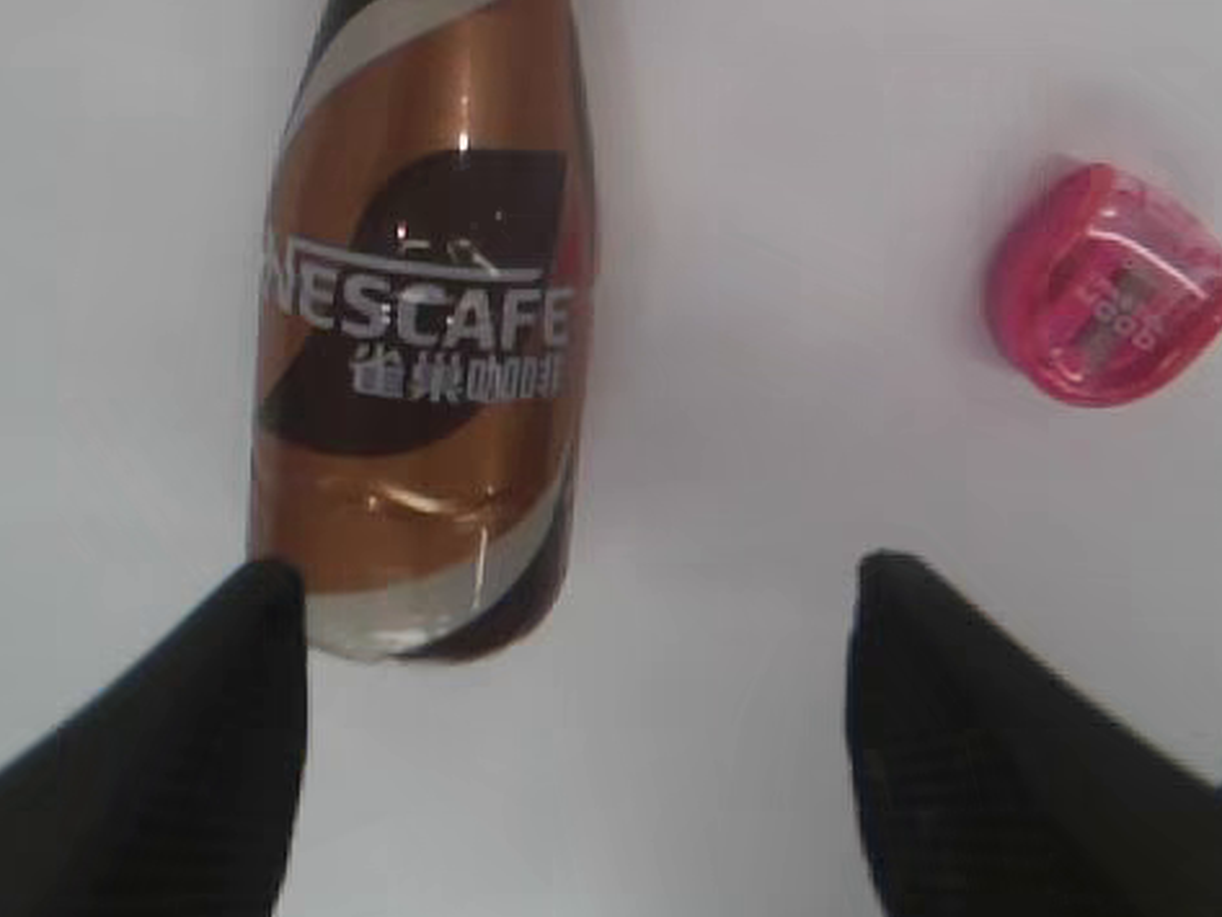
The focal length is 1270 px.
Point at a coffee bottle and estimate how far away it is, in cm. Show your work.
Position in the image: (430, 215)
Endpoints: (274, 188), (591, 204)
Size in the image = √((591 - 274)² + (204 - 188)²) = 317 px
Actual size ≈ 5.0 cm
Distance = focal length · actual size / size in the image = 1270 · 5.0 / 317 = 20.0 cm
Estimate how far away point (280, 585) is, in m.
0.111
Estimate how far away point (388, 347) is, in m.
0.191
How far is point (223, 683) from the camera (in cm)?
9.5
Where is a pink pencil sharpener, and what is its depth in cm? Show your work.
Position in the image: (1112, 285)
Endpoints: (1026, 372), (1187, 211)
Size in the image = √((1187 - 1026)² + (372 - 211)²) = 228 px
Actual size ≈ 4.0 cm
Distance = focal length · actual size / size in the image = 1270 · 4.0 / 228 = 22.3 cm
